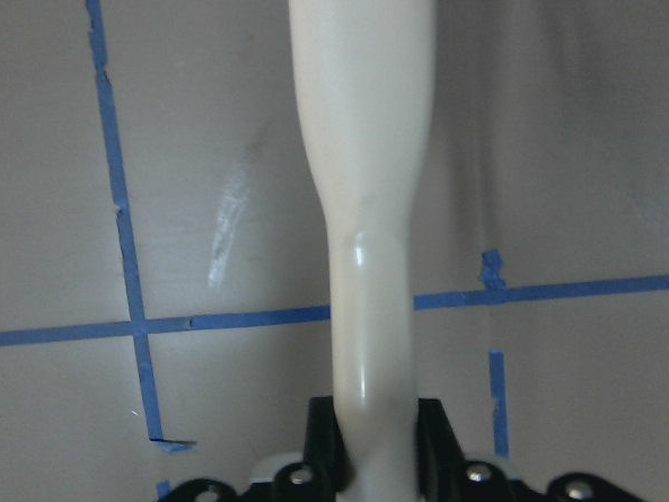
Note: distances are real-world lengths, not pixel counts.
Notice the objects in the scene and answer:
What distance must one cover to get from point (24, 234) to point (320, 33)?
296 millimetres

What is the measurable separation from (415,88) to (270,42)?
0.22m

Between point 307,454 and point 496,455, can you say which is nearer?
point 307,454

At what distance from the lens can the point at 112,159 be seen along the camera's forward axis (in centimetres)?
34.3

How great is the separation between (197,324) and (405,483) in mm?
240

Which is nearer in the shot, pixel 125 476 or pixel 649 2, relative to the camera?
pixel 649 2

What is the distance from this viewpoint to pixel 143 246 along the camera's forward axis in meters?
0.35

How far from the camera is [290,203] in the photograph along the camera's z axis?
1.134 feet

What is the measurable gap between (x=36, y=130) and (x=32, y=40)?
0.187 feet

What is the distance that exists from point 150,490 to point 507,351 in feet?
0.88

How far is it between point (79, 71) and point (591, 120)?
1.088 ft

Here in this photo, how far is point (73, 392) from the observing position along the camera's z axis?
36.4 centimetres

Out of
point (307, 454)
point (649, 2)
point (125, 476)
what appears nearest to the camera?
point (307, 454)

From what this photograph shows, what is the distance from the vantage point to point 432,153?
340mm

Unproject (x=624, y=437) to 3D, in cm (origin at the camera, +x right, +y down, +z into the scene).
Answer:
(20.2, 13.0, 36.6)

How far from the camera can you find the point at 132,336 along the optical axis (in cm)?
35.9

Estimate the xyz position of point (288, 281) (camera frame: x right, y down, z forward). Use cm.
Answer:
(-3.1, 2.1, 35.3)

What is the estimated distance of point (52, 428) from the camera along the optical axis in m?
0.37

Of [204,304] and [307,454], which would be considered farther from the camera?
[204,304]

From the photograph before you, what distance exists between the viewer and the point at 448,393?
1.189ft

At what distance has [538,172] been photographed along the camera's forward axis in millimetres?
342

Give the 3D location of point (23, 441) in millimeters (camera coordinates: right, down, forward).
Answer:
(-220, 135, 370)

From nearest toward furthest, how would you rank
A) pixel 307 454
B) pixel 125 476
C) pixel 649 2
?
1. pixel 307 454
2. pixel 649 2
3. pixel 125 476
